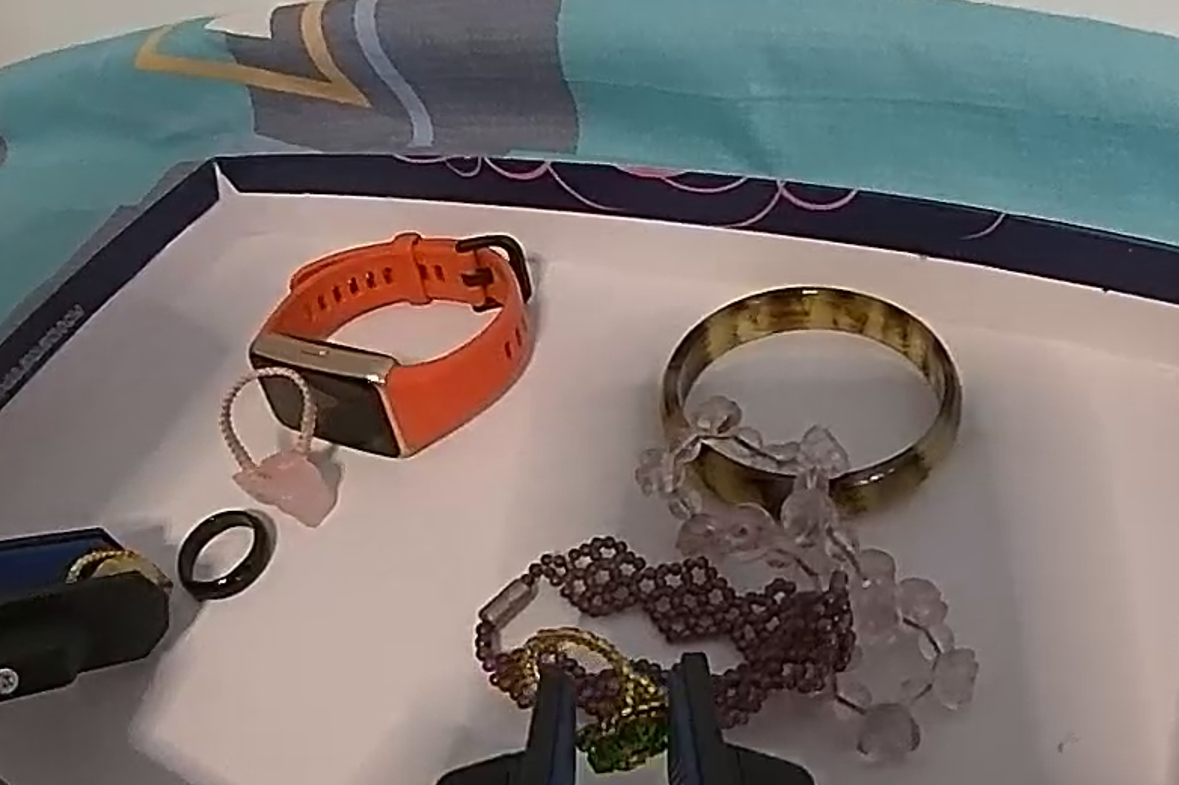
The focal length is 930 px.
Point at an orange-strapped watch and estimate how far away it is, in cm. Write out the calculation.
Pixel: (379, 404)
Opposite edges: (299, 375), (526, 309)
Apparent size = sqrt((526 - 299)^2 + (375 - 309)^2) = 236 px
True size ≈ 5.2 cm
Depth = focal length * true size / apparent size = 930 * 5.2 / 236 = 20.5 cm
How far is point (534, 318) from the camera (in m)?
0.224
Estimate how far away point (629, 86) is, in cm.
28.4
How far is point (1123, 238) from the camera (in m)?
0.168
